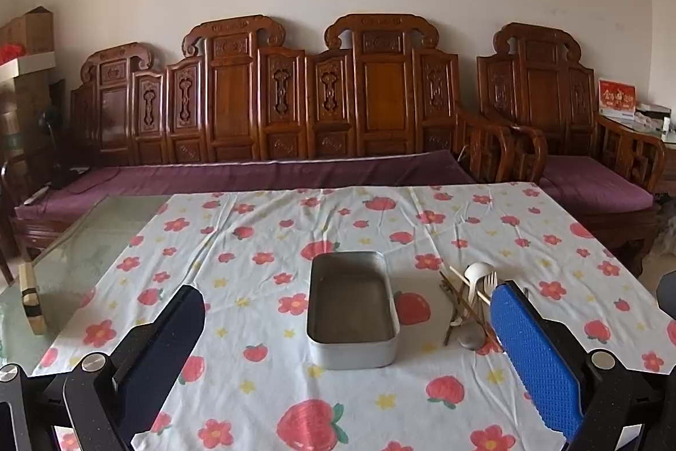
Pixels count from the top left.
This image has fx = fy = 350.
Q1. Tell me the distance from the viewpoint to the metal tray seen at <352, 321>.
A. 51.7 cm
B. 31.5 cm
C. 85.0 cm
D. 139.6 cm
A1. A

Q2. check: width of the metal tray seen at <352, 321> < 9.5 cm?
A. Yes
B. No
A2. B

